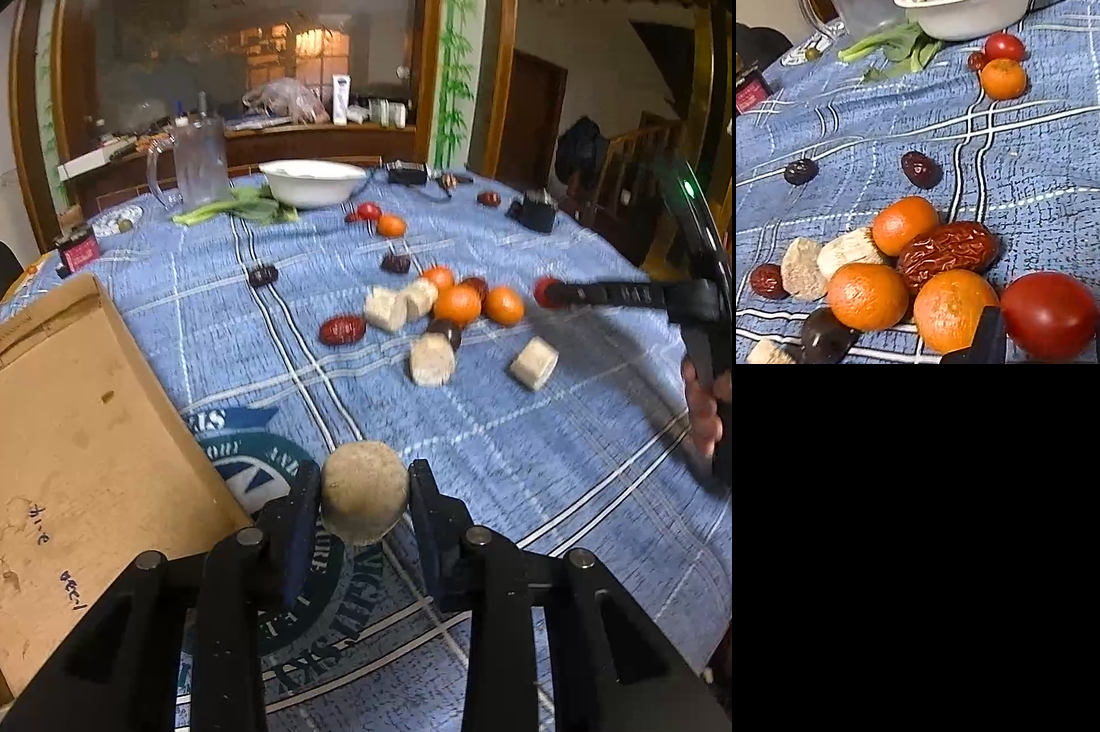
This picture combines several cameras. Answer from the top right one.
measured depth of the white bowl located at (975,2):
33.8 cm.
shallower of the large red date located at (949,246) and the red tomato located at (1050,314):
The red tomato.
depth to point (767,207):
32.1 cm.
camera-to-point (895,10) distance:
48.5 cm.
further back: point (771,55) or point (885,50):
Point (771,55).
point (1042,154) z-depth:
21.7 cm.
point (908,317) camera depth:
18.0 cm.
